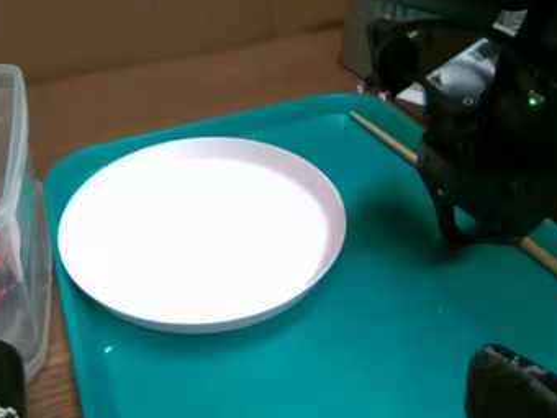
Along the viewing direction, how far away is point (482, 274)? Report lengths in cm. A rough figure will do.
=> Looks like 34 cm.
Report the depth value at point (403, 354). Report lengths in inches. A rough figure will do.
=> Close to 12 in.
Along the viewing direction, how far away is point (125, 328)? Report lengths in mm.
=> It's roughly 301 mm from the lens.
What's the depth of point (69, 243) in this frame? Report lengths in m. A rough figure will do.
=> Looks like 0.33 m.
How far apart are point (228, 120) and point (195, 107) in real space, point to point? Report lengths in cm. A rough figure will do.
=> Straight line: 7 cm.
